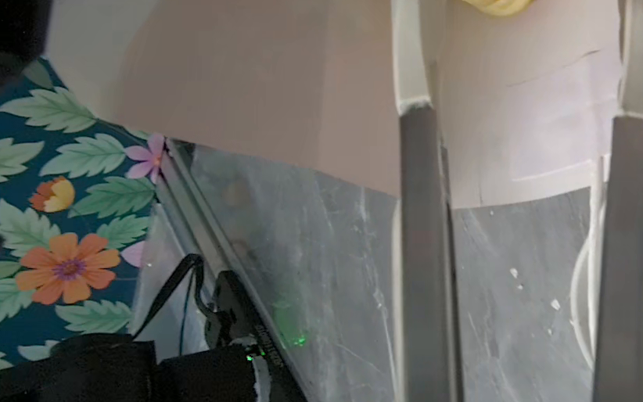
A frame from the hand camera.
**Less than 30 centimeters between the lens and the spot at (93, 166)? Return a boolean.**
false

**what depth is the spot at (250, 147) at**
17.2 centimeters

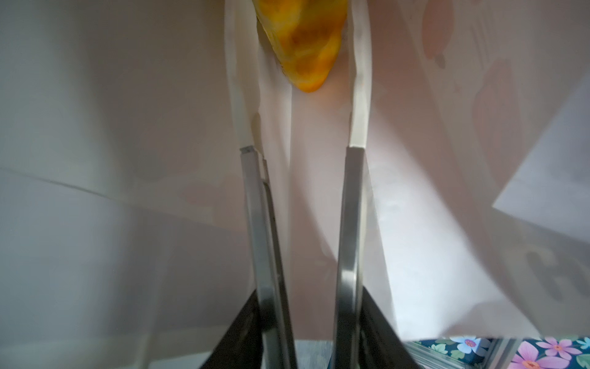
**Less than 80 centimeters between the lens and the spot at (493, 340)? Return a boolean.**
true

**what depth is the spot at (81, 188) at**
9.2 centimeters

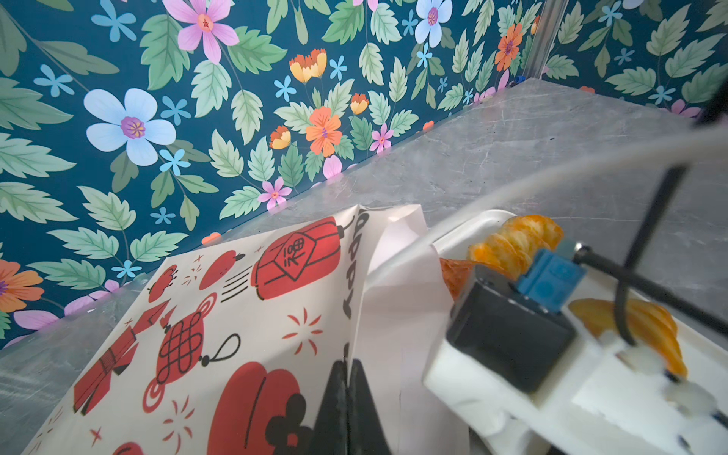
**Less than 80 centimeters between the lens and the spot at (58, 344)? Return a boolean.**
true

**what depth is the spot at (444, 375) at**
8.8 centimeters

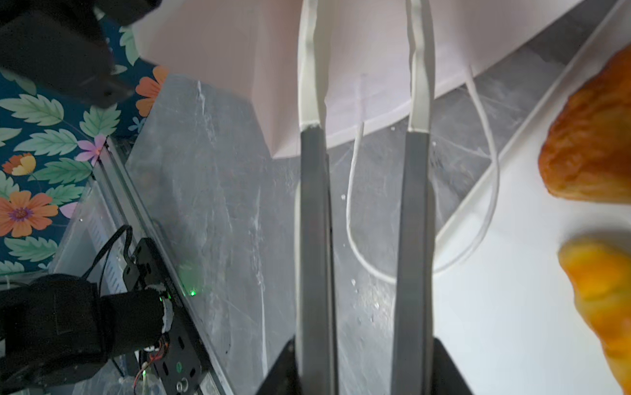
**Less than 11 centimeters between the lens and the spot at (438, 167)? Return a boolean.**
false

**what depth is the spot at (440, 140) at**
24.5 centimeters

